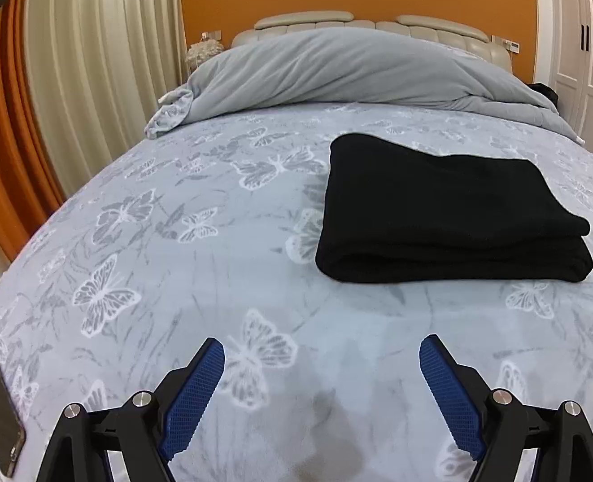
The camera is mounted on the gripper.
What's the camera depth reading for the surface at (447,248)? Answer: About 19.4 centimeters
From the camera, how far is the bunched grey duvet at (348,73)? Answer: About 72.8 centimeters
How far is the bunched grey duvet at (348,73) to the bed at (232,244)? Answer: About 71.1 centimeters
